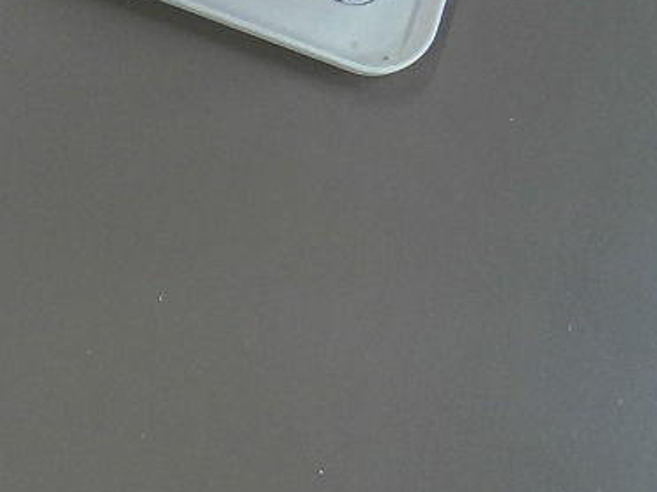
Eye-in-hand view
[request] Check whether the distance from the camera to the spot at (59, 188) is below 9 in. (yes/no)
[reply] no
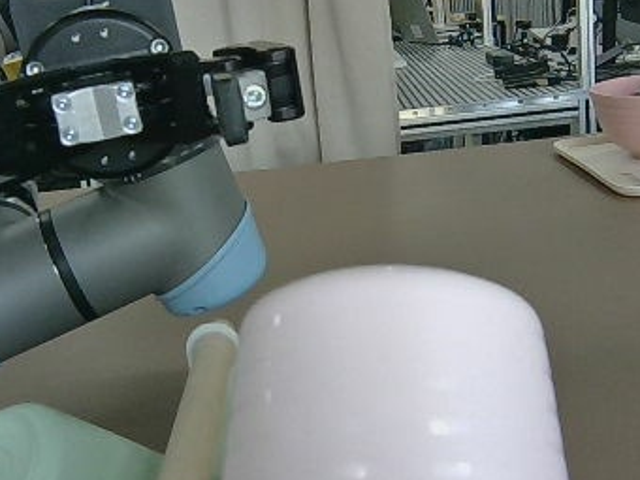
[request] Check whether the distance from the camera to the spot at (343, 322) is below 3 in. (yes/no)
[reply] no
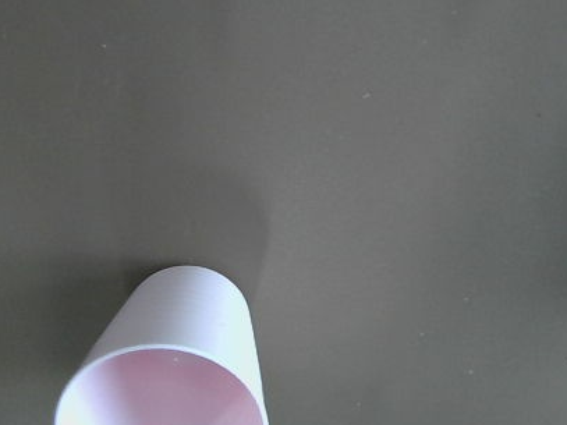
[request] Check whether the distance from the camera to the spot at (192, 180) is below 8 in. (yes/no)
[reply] no
